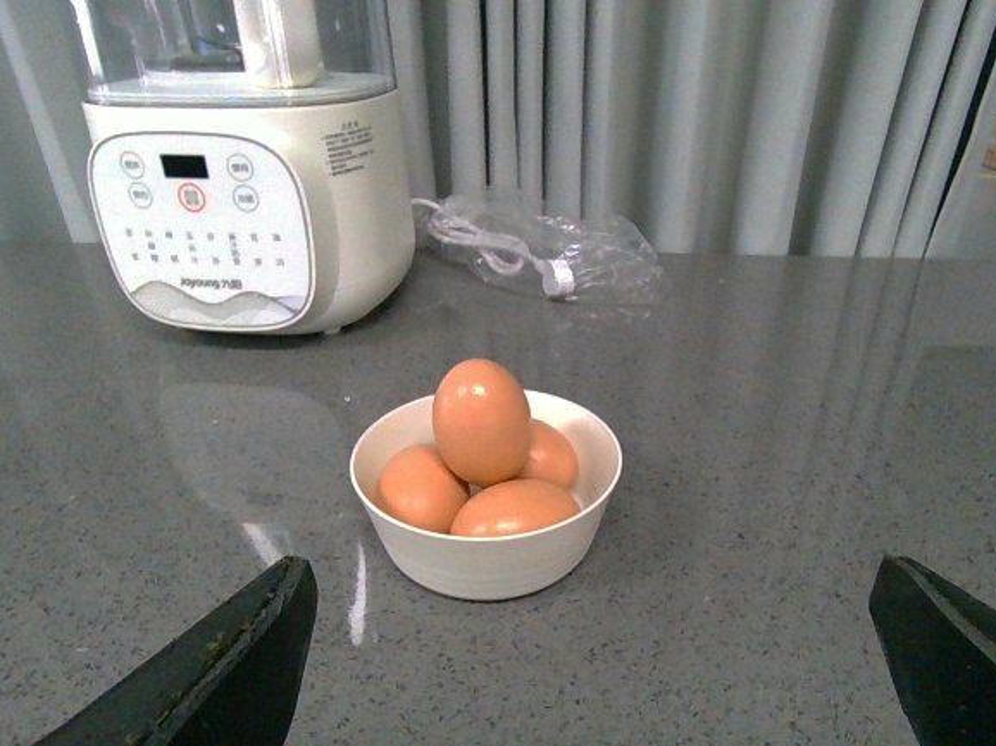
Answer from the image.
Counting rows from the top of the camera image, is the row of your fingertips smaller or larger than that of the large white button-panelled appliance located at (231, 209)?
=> The row number is larger for the fingertips.
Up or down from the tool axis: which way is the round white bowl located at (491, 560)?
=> Shift down.
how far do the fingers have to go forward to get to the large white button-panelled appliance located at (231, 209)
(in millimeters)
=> Close to 372 mm.
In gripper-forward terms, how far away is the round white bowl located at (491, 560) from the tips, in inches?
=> Estimated 5 in.
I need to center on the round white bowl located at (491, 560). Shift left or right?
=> The answer is left.
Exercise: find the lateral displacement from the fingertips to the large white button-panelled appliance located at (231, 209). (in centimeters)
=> About 20 cm to the left.
